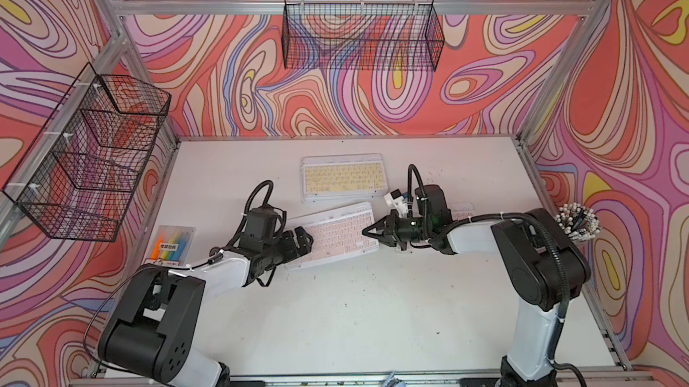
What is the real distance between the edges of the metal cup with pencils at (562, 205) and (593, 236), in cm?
8.7
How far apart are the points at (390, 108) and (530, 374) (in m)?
0.803
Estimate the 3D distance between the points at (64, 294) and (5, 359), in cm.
15.8
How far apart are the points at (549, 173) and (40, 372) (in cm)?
136.7
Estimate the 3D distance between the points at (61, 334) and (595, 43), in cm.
140.6
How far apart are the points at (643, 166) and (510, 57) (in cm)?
44.1
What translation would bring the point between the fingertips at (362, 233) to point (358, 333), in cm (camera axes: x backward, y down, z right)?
9.1, 21.4, -1.5
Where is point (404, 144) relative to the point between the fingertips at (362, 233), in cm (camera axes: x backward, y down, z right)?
-29.5, -25.1, 16.5
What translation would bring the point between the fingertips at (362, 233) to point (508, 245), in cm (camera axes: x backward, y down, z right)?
38.6, -4.5, 18.8
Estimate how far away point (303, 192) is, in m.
1.068
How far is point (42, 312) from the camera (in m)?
0.711
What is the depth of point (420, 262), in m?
0.950
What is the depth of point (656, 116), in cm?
75.2
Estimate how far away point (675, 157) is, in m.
0.712
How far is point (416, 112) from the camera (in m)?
1.195
